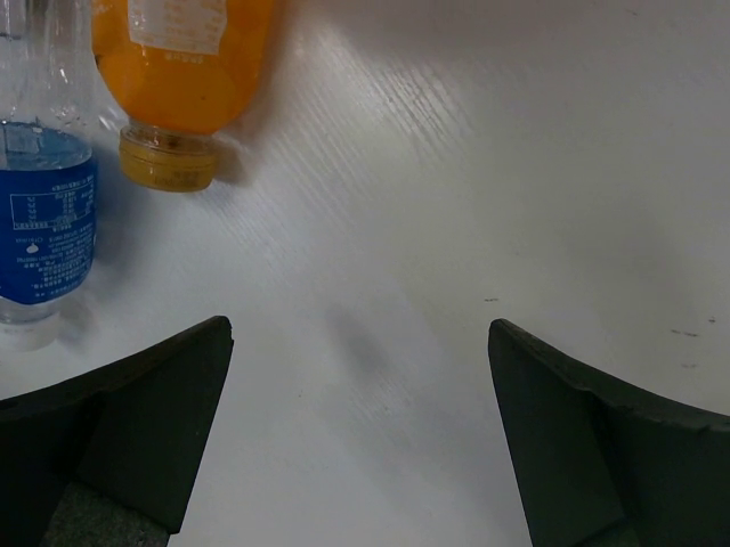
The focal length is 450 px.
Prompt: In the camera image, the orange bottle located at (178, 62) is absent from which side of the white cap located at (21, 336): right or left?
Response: Left.

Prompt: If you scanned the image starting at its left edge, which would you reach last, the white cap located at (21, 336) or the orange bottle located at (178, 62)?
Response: The orange bottle.

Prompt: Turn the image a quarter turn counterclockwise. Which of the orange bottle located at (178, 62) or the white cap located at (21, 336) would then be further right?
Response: The white cap.

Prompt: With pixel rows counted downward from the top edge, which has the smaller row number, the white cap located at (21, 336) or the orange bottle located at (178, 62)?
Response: The orange bottle.

